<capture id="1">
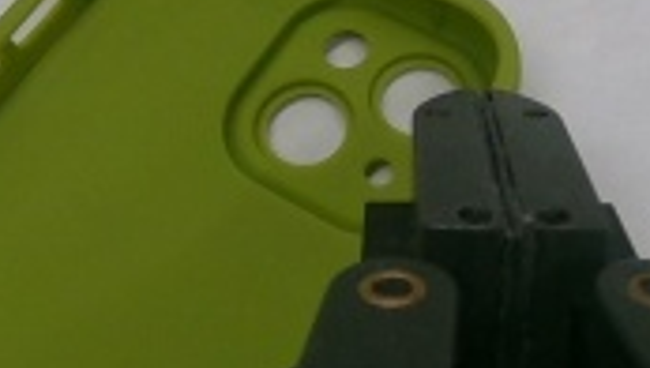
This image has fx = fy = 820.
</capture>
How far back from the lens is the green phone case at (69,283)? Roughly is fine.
13 cm
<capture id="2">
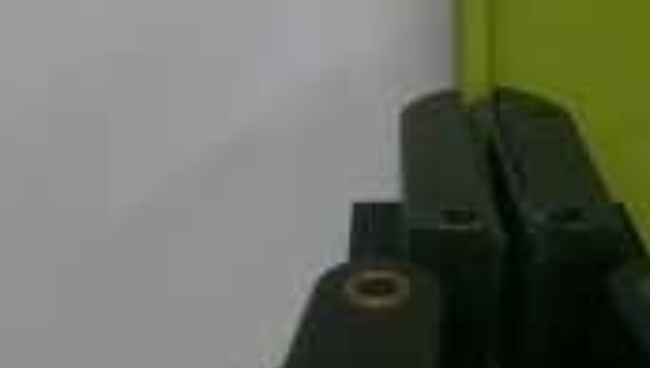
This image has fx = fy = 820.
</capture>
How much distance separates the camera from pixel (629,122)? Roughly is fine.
10 cm
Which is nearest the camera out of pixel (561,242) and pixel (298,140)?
Pixel (561,242)
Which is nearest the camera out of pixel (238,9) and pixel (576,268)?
Pixel (576,268)
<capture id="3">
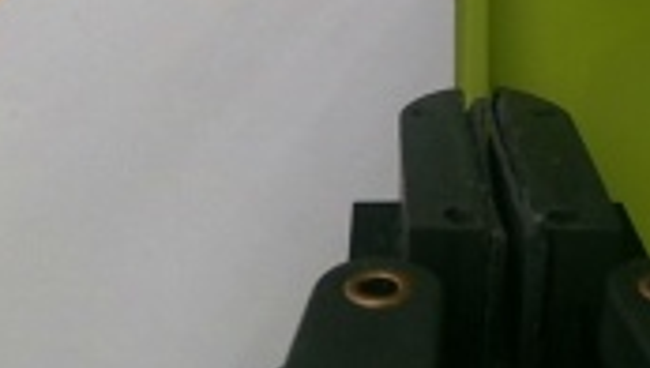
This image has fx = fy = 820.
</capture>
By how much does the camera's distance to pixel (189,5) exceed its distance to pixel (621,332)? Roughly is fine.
30 cm
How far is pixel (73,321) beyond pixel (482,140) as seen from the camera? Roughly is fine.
20 cm
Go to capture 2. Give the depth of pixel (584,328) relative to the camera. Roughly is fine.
7 cm
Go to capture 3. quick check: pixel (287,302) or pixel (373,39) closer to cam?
Pixel (287,302)
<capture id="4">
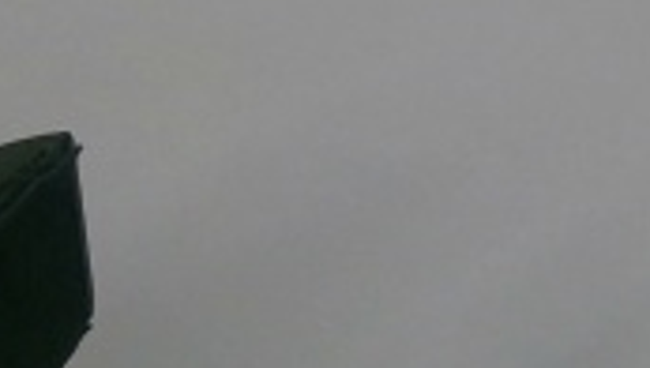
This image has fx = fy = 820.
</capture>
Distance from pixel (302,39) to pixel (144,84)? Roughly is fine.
5 cm
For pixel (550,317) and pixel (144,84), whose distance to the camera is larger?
Pixel (144,84)
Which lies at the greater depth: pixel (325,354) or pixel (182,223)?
Pixel (182,223)
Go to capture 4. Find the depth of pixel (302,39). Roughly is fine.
25 cm
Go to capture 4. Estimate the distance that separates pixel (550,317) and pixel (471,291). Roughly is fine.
2 cm
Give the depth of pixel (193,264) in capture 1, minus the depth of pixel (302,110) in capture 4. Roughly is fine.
-10 cm
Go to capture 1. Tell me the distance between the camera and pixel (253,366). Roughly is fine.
11 cm
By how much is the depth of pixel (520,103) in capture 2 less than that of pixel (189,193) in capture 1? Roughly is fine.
4 cm
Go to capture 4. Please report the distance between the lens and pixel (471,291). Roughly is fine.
18 cm
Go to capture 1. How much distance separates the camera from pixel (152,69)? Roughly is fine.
14 cm
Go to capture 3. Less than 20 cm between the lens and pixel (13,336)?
No
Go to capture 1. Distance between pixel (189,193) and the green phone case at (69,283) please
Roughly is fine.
2 cm
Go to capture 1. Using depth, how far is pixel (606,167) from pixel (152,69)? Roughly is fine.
8 cm
